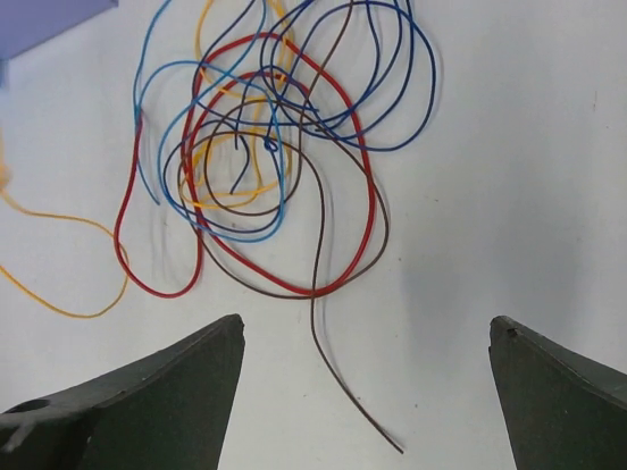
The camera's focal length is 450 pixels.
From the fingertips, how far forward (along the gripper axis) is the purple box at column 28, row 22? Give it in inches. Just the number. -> 12.3
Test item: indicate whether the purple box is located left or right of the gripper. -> left
